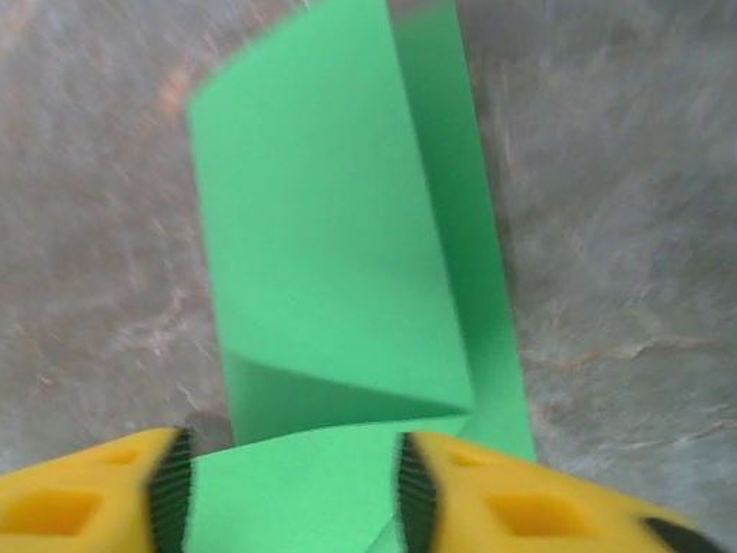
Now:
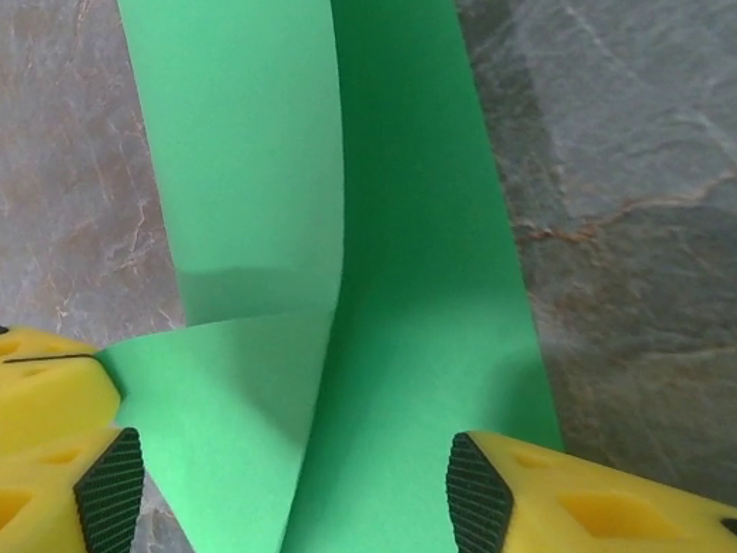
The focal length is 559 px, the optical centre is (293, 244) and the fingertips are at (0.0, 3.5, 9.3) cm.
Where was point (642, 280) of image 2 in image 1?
[603, 396]
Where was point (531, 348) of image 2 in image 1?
[525, 436]
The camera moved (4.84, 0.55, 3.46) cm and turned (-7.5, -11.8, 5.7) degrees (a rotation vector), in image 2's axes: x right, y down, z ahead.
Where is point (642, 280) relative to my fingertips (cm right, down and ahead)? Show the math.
Match in image 1: (603, 396)
Lens distortion: small
Corrected for the turn = (603, 396) rotated by (7.5, 11.8, -5.7) degrees = (777, 295)
Parallax in x = 777 − 642 = 135 px
Pixels from centre = 777 − 293 = 484 px
Depth = (focal length × move right − pixels from centre × move ahead) / parallax = (559 × 4.84 − 484 × 3.46) / 135 = (2705.56 − 1674.64) / 135 = 1030.92 / 135 = 7.6 cm
Right of the camera = (x − centre x) × depth / focal length = (642 − 293) × 7.6 / 559 = 4.7 cm
Down from the camera = (y − centre y) × depth / focal length = (280 − 244) × 7.6 / 559 = 0.5 cm
Offset = (right, down, depth) − fingertips = (4.7, 0.5, 7.6) − (0.0, 3.5, 9.3) = (4.7, -3.0, -1.7) cm
Between the fingers? no
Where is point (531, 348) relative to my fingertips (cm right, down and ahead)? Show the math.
Match in image 1: (525, 436)
Lens distortion: small
Corrected for the turn = (525, 436) rotated by (7.5, 11.8, -5.7) degrees = (680, 343)
Parallax in x = 680 − 531 = 149 px
Pixels from centre = 680 − 293 = 387 px
Depth = (focal length × move right − pixels from centre × move ahead) / parallax = (559 × 4.84 − 387 × 3.46) / 149 = (2705.56 − 1339.02) / 149 = 1366.54 / 149 = 9.2 cm
Right of the camera = (x − centre x) × depth / focal length = (531 − 293) × 9.2 / 559 = 3.9 cm
Down from the camera = (y − centre y) × depth / focal length = (348 − 244) × 9.2 / 559 = 1.7 cm
Offset = (right, down, depth) − fingertips = (3.9, 1.7, 9.2) − (0.0, 3.5, 9.3) = (3.9, -1.8, -0.1) cm
Between the fingers? maybe
